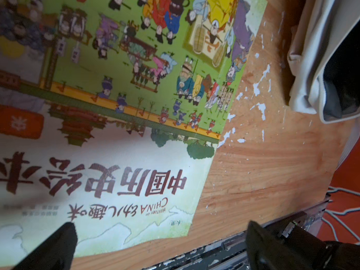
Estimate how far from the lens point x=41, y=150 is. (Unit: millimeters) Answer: The camera is 96 millimeters from point x=41, y=150.
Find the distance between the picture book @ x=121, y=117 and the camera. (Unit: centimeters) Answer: Depth: 12.0 centimeters.
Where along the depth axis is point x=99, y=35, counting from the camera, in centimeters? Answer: About 9.8 centimeters from the camera.
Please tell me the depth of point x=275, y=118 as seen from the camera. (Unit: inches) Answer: About 10.2 inches.
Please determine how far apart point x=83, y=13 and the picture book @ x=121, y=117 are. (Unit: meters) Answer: Somewhere around 0.061 meters.
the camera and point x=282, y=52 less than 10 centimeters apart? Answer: no
